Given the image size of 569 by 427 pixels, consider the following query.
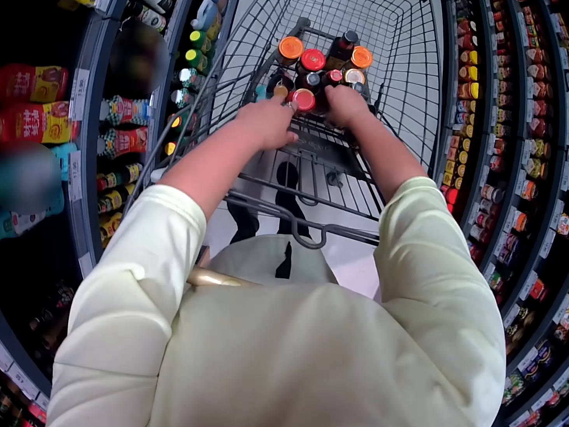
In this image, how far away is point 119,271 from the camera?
141mm

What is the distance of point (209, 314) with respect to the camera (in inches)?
7.79

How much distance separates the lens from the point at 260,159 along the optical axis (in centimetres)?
116.9

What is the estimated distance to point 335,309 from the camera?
8.19 inches

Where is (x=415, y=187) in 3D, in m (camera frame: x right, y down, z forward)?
(0.172, -0.033, 0.276)

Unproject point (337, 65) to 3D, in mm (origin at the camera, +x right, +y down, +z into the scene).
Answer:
(154, -413, 567)

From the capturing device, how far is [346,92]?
1.381 feet

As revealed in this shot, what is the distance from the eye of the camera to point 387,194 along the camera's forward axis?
322mm

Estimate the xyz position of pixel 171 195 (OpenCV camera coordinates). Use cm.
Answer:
(-9.8, -1.6, 19.1)

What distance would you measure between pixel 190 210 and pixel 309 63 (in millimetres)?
538

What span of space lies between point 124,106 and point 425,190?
2.154ft

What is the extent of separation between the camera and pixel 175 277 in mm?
186

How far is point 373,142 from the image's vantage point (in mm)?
355

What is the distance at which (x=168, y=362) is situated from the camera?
144mm
